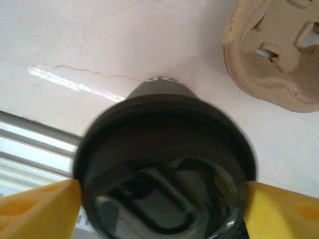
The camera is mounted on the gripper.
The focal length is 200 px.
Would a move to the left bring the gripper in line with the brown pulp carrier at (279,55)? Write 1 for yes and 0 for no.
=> 0
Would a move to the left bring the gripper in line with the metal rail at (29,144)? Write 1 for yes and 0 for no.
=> 1
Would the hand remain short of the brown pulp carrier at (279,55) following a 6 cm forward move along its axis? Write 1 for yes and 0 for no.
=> 1
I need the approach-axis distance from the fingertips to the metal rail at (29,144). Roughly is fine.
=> Around 4 in to go.
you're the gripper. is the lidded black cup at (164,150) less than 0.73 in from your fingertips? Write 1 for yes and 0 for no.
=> 0
